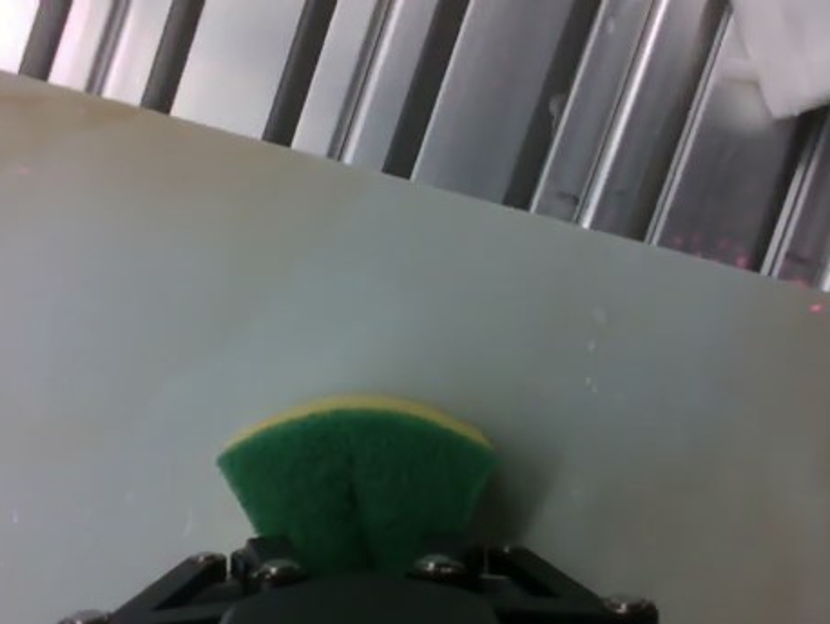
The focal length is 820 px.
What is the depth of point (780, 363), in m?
0.262
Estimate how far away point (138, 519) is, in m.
0.265
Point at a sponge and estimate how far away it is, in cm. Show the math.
Position in the image: (356, 474)
Opposite edges: (234, 491), (483, 479)
Span in pixels = √((483 - 234)² + (491 - 479)²) = 249 px
Actual span ≈ 5.6 cm
Distance = focal length · actual span / span in pixels = 820 · 5.6 / 249 = 18.4 cm
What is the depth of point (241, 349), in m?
0.263
